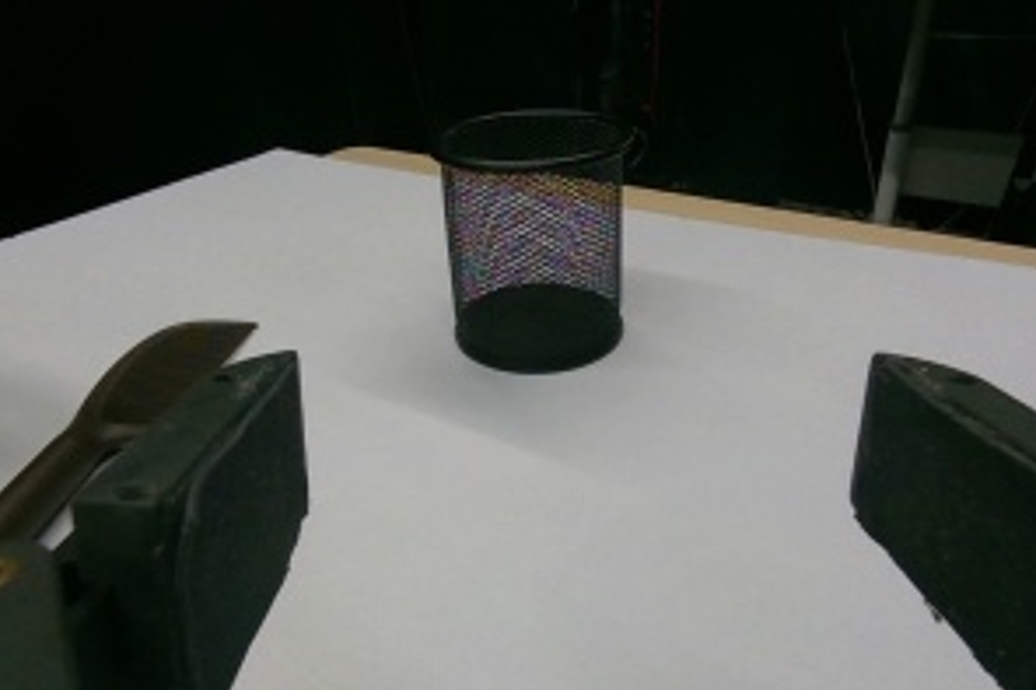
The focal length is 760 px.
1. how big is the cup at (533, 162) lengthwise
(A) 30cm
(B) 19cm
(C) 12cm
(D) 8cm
(C)
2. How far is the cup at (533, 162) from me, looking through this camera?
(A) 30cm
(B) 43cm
(A)
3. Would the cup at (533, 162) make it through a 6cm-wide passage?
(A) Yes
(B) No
(B)
